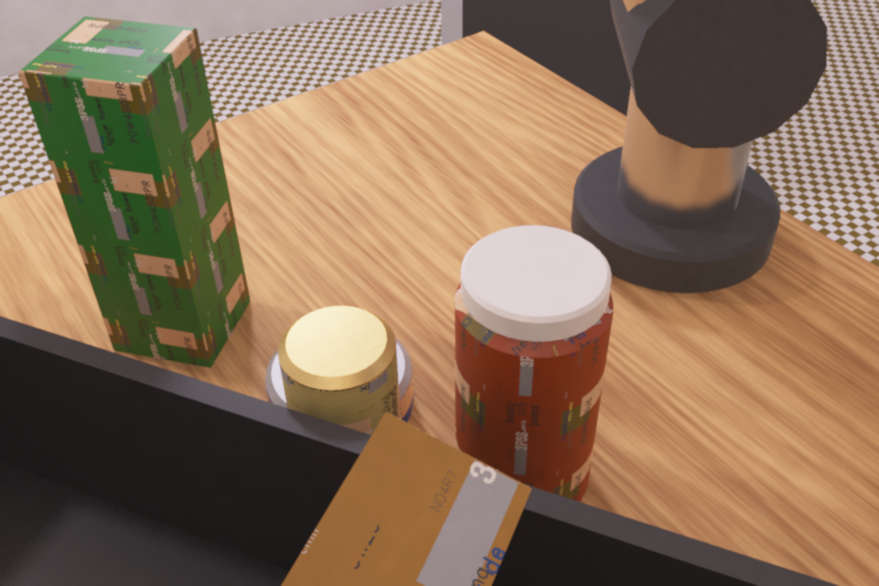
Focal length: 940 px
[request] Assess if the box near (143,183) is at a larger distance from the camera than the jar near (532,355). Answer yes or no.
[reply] yes
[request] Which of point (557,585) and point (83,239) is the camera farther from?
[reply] point (83,239)
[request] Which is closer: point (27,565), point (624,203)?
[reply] point (27,565)
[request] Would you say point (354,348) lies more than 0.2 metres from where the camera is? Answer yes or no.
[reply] yes
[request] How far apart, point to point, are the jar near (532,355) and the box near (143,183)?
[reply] around 0.235 metres
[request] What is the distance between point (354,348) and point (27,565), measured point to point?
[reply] around 0.221 metres
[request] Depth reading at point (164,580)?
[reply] around 0.479 metres
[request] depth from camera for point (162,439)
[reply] around 0.447 metres
